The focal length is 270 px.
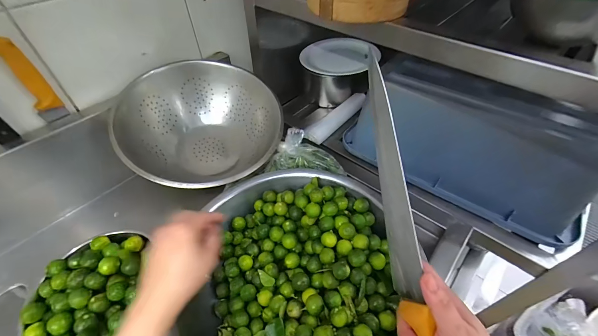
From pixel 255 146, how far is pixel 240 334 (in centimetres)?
39.3

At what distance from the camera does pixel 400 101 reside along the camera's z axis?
0.57 meters

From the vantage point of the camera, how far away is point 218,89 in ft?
2.22

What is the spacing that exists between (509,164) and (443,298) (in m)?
0.39

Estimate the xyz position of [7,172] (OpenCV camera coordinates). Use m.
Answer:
(-0.592, 0.009, 0.555)

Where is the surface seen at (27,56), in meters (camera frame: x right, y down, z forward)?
(-0.456, -0.187, 0.459)

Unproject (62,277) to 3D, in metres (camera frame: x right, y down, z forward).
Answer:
(-0.325, 0.151, 0.376)

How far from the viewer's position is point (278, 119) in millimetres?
589

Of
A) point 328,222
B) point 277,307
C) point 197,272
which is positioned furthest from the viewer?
point 328,222

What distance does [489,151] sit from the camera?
1.627 ft

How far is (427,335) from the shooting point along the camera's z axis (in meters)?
0.24

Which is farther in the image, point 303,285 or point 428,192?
point 428,192

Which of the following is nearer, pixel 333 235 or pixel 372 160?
pixel 333 235

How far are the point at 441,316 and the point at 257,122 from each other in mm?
546

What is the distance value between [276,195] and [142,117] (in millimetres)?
353

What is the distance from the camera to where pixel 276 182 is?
1.734 ft

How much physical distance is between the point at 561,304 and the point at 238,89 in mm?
1030

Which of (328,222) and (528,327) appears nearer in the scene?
(328,222)

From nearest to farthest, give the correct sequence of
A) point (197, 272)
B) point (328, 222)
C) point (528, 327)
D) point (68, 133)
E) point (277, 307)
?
point (197, 272) → point (277, 307) → point (328, 222) → point (68, 133) → point (528, 327)

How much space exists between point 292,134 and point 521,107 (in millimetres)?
402

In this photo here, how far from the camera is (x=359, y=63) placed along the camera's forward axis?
794 mm

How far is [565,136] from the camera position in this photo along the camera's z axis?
1.475 feet

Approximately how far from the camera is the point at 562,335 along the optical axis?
0.66 meters
